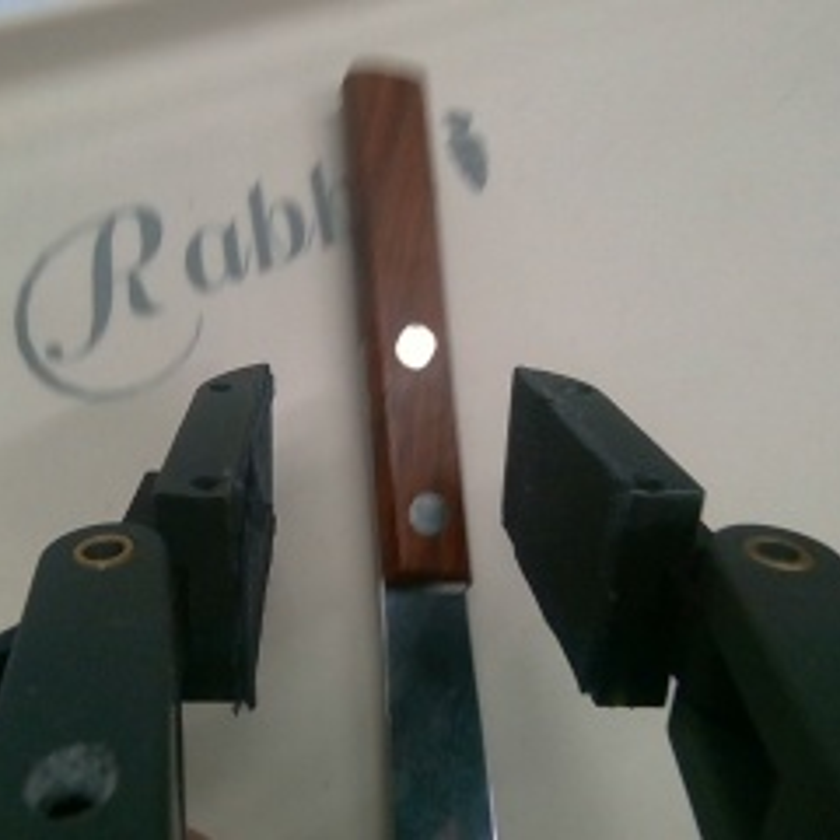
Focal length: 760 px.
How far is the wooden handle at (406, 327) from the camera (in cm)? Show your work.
Real size ≈ 1.5 cm
Edge pixels: (362, 331), (445, 324)
Size in the image = √((445 − 362)² + (331 − 324)²) = 83 px
Depth = focal length × real size ÷ size in the image = 760 × 1.5 ÷ 83 = 13.7 cm
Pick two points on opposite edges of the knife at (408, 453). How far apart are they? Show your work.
Real size ≈ 1.3 cm
Edge pixels: (375, 456), (456, 450)
Size in the image = √((456 − 375)² + (456 − 450)²) = 81 px
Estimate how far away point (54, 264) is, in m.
0.12
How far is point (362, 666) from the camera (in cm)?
11.4
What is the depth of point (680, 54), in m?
0.19
